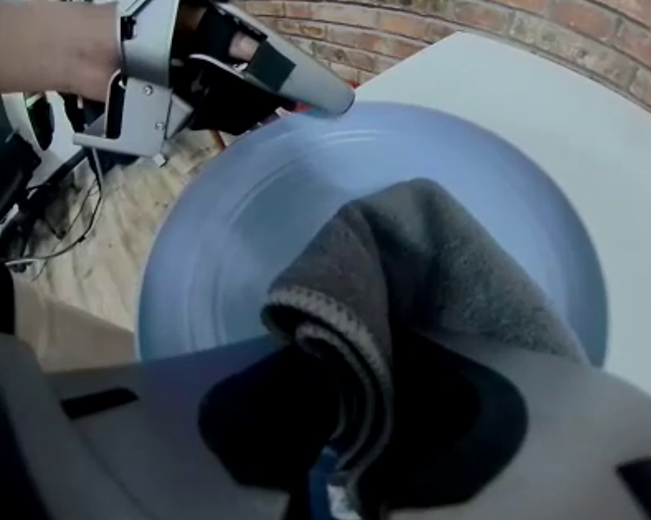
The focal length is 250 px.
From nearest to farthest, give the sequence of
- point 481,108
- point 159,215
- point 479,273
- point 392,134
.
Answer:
1. point 479,273
2. point 392,134
3. point 481,108
4. point 159,215

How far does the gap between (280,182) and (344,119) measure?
7.0 centimetres

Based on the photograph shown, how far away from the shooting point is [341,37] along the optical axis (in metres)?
0.51

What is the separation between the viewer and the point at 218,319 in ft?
0.46

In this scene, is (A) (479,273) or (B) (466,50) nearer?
(A) (479,273)

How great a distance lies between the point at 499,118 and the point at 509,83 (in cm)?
10.2

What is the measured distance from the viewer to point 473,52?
0.27 meters

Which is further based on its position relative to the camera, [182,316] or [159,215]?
[159,215]

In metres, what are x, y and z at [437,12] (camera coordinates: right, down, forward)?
(0.212, -0.488, 0.308)

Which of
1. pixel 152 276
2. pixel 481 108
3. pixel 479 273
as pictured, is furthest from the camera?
pixel 481 108

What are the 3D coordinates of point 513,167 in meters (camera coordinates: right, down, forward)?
(0.119, -0.054, 0.124)

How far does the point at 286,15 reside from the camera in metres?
0.55

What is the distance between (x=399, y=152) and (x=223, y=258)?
140 mm

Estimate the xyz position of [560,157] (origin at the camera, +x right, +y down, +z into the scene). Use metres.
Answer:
(0.241, -0.093, 0.173)

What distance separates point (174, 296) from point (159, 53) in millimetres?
123

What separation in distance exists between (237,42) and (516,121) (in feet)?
0.93

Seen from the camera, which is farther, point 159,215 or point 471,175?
point 159,215

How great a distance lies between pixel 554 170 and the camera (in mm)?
170

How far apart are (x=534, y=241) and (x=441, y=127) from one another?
3.97 inches

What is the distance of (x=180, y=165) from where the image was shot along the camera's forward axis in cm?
137.3

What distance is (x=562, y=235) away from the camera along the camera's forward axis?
0.343 ft

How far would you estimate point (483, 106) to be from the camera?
0.21 meters

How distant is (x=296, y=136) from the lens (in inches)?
6.67
